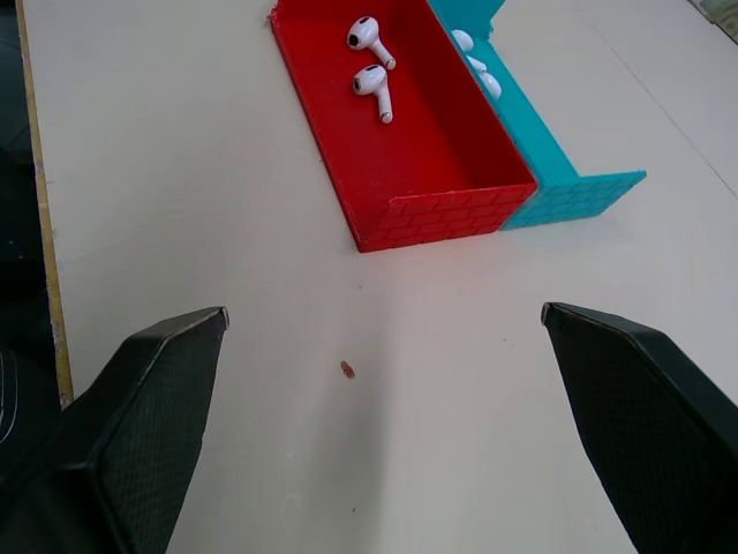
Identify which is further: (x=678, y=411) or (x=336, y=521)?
(x=336, y=521)

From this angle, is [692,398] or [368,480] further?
[368,480]

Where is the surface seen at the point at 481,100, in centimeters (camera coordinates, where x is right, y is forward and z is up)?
(6.7, 25.2, 10.0)

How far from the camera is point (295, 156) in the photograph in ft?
0.753

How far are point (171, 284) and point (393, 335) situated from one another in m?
0.093

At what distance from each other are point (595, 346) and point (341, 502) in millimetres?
110

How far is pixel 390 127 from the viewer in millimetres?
269

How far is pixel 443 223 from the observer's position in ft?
0.705

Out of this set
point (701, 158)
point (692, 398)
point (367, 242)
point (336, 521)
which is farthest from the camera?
point (701, 158)

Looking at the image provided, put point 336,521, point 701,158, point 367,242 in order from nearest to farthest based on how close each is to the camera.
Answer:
point 336,521, point 367,242, point 701,158

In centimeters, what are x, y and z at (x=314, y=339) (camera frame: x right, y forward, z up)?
(-2.0, 18.3, -2.5)

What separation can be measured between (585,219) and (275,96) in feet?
0.668

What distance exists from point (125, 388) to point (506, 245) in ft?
0.711

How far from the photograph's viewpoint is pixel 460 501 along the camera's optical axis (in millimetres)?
167

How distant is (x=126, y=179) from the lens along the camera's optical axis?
193 mm

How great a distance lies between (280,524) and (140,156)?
163 mm

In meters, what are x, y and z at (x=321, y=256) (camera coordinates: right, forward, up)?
(-0.019, 0.204, 0.010)

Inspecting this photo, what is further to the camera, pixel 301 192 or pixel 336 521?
pixel 301 192

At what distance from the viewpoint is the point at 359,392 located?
0.178 metres

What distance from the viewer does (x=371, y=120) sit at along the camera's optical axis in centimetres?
26.7

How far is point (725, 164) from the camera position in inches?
15.79

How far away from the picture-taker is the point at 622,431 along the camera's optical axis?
72mm

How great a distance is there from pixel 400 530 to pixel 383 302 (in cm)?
9.0
